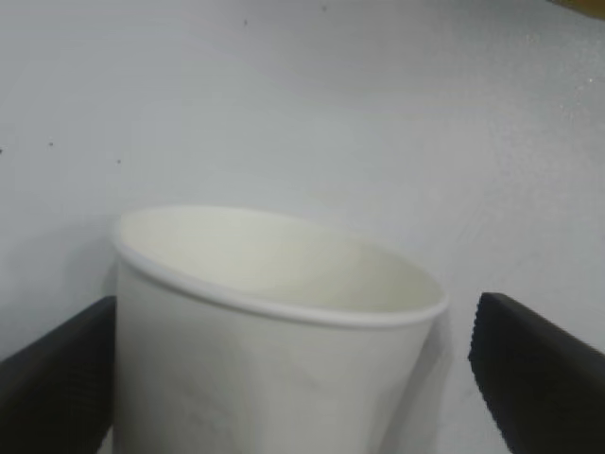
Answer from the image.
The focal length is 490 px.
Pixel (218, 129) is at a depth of 137 millimeters.
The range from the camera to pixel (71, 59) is 137 millimeters.
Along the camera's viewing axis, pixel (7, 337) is 140 millimeters out.
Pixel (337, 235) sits 139 millimeters from the camera.
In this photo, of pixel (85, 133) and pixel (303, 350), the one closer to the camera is pixel (303, 350).
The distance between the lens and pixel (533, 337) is 97 millimeters.
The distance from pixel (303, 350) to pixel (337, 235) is 61 millimeters.
